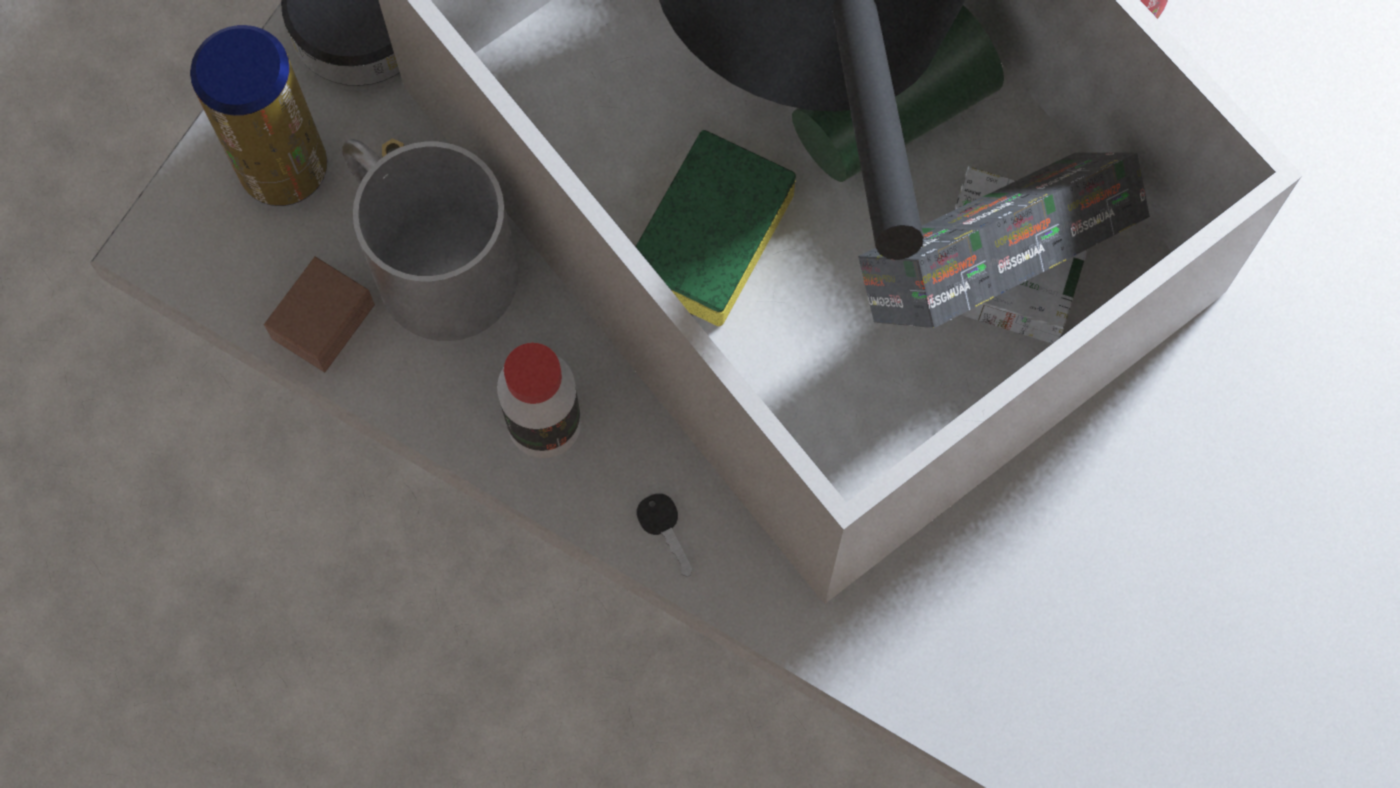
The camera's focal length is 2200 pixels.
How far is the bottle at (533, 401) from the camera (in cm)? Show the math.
Actual size ≈ 4.1 cm
Edges: (502, 409), (576, 391)
Apparent size = √((576 − 502)² + (409 − 391)²) = 76 px
Depth = focal length × actual size ÷ apparent size = 2200 × 4.1 ÷ 76 = 118.7 cm
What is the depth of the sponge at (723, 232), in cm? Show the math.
Actual size ≈ 6.5 cm
Edges: (662, 199), (761, 253)
Apparent size = √((761 − 662)² + (253 − 199)²) = 113 px
Depth = focal length × actual size ÷ apparent size = 2200 × 6.5 ÷ 113 = 126.5 cm
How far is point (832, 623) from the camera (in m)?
1.22
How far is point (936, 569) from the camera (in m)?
1.22
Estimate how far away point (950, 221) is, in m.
1.17
